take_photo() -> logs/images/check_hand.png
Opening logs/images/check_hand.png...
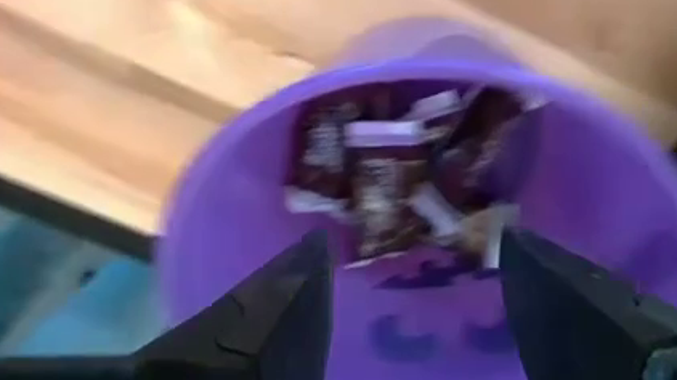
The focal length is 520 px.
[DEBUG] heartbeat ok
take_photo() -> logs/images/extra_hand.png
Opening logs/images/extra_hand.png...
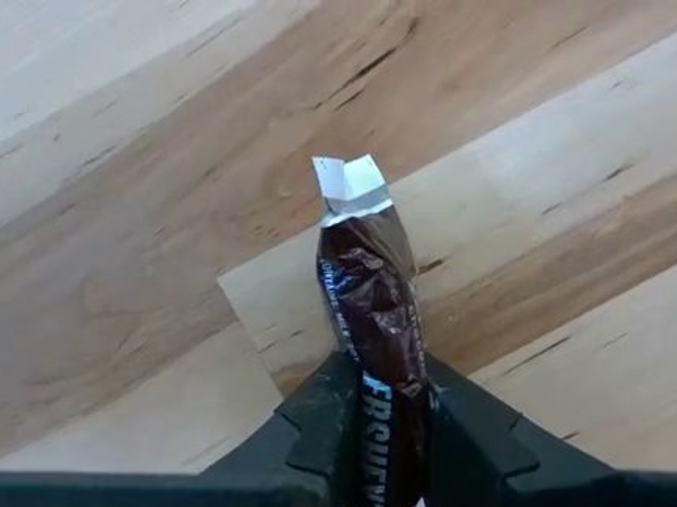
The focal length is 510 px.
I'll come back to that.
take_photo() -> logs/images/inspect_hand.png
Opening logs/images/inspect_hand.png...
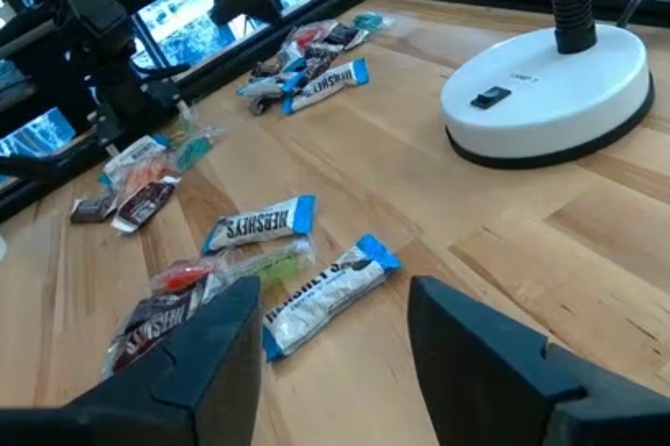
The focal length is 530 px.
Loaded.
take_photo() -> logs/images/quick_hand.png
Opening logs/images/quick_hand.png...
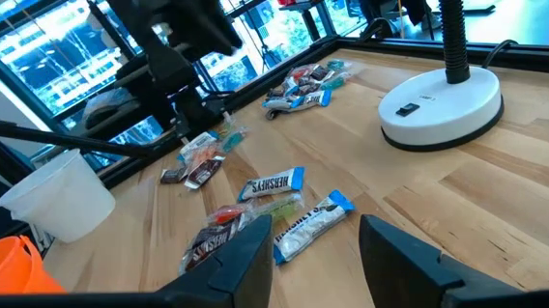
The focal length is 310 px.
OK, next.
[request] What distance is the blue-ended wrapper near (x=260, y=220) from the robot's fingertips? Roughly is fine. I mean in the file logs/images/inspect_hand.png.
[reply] 281mm.
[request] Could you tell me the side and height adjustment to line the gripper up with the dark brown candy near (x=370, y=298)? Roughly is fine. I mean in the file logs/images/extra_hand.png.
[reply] 6mm left; 25mm up.
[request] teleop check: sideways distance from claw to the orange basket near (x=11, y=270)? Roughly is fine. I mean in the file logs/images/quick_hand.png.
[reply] 259mm left.
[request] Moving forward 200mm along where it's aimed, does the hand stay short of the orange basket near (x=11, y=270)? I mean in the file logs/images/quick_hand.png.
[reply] No.
